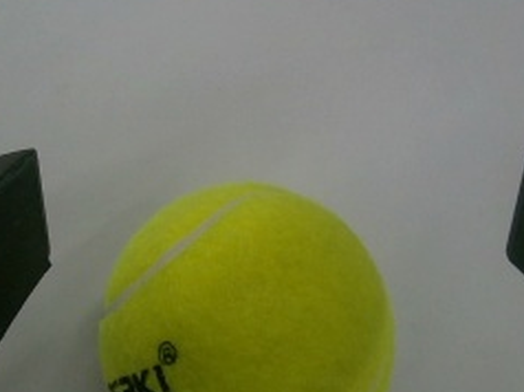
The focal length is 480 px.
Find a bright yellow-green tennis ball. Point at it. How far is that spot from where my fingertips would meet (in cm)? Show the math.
Where the fingertips would meet: pixel (269, 169), depth ~ 11.2 cm
Bright yellow-green tennis ball: pixel (247, 324), depth ~ 8.1 cm
Forward = object depth - fingertip depth = 8.1 - 11.2 = -3.1 cm
Right of the fingertips ~ -0.6 cm
Down from the fingertips ~ 2.6 cm
Straight-line distance = sqrt(forward**2 + right**2 + down**2) = sqrt((-3.1)**2 + (-0.6)**2 + 2.6**2) = 4.1 cm
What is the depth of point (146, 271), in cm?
9.1
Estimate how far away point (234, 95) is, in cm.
17.1
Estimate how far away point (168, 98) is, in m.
0.165
